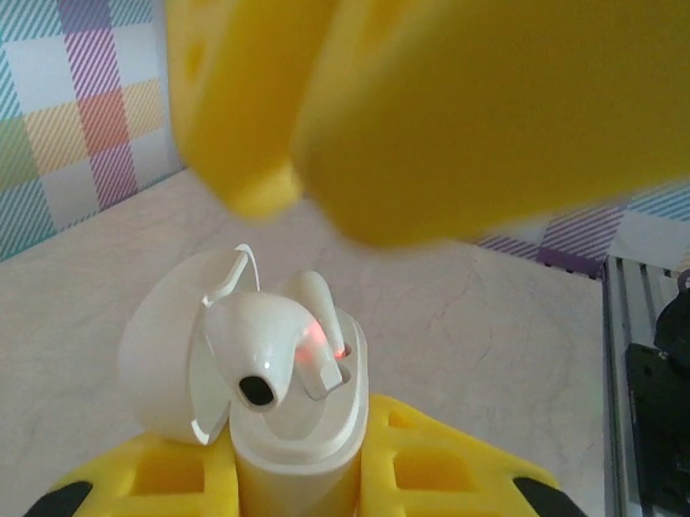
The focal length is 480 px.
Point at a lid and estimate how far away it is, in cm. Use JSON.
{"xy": [178, 393], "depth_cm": 6.1}
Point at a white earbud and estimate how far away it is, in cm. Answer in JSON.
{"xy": [264, 337], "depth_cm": 5.8}
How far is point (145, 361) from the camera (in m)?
0.063
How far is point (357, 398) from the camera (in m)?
0.071
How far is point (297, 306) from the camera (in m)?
0.065
